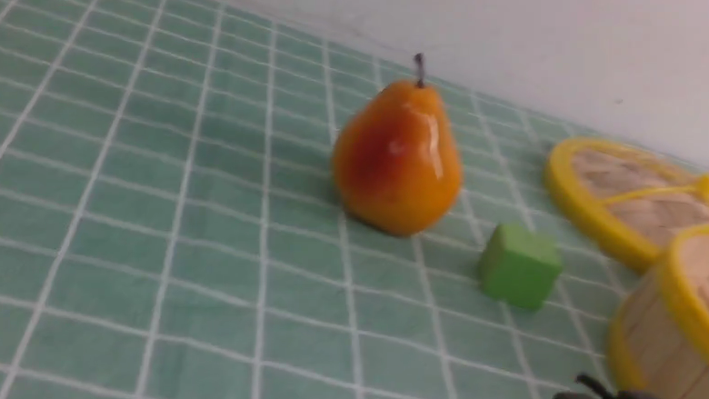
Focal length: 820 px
**What's the depth to pixel 144,308?**
361 millimetres.

**Give the 3D distance separating pixel 71,249 and pixel 5,378.**
91 millimetres.

**Is pixel 314,100 nearer the camera than pixel 71,249, or is it the reverse?**
Pixel 71,249.

**Could you estimate how far pixel 508,297 is from the camera?**
487 millimetres.

